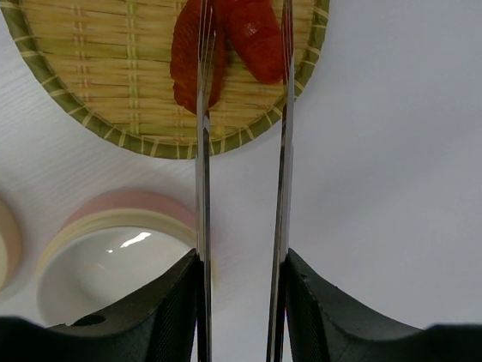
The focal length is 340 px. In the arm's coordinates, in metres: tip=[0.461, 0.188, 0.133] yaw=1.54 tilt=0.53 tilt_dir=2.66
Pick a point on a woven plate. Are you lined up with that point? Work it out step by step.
Woven plate: at (97, 53)
Going straight down, the gripper lands at: (205, 178)
Gap right in the image: about -0.062 m
Gap up in the image: about 0.082 m
Image right, in the arm's axes = (cos(yaw), sin(yaw)) = (cos(1.54), sin(1.54)) = (0.031, 1.000)
Image up, in the arm's axes = (-sin(yaw), cos(yaw)) = (-1.000, 0.031)
Move = gap right * image right + gap up * image up = -0.062 * (0.031, 1.000) + 0.082 * (-1.000, 0.031) = (-0.084, -0.059) m
Goal = tip + move = (0.461, 0.188) + (-0.084, -0.059) = (0.377, 0.129) m
Distance to move = sqrt((-0.084)^2 + (-0.059)^2) = 0.103 m
Lined up (within 0.02 m)? 0.103 >= 0.02, so no
